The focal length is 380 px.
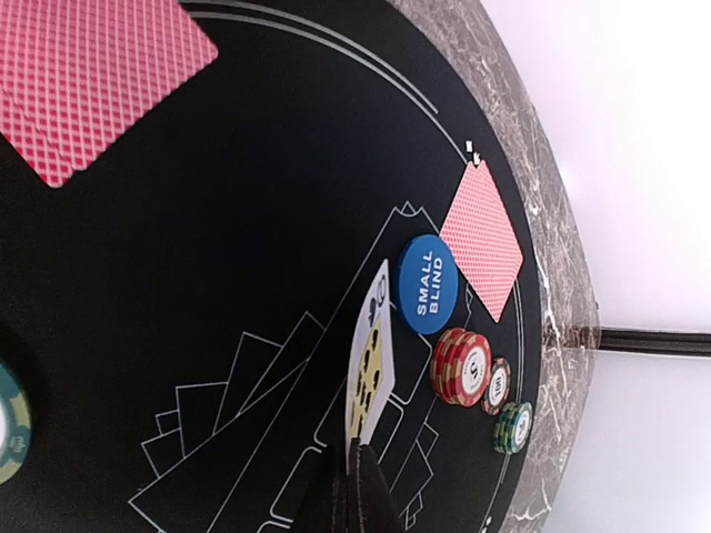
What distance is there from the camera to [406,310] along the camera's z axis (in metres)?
0.169

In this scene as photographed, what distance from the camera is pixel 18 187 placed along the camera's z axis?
7.4 centimetres

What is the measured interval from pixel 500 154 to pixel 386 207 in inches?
5.32

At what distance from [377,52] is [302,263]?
112 millimetres

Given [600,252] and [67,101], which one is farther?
[600,252]

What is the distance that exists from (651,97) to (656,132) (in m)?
0.041

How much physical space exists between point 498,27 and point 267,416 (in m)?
0.369

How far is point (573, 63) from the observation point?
0.279m

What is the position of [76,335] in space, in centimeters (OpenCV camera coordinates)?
(-7.4, 1.9, 8.5)

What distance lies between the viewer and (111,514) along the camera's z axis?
8.5 cm

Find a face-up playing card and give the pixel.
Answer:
[370,355]

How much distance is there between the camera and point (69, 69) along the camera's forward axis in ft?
0.262

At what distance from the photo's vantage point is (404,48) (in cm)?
18.1

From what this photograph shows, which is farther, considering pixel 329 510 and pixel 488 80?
pixel 488 80

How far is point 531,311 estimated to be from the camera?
0.283 m

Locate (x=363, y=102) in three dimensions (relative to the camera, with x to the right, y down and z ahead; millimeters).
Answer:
(8, -73, 159)

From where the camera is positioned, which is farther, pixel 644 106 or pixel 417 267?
pixel 644 106

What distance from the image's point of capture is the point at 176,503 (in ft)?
0.328
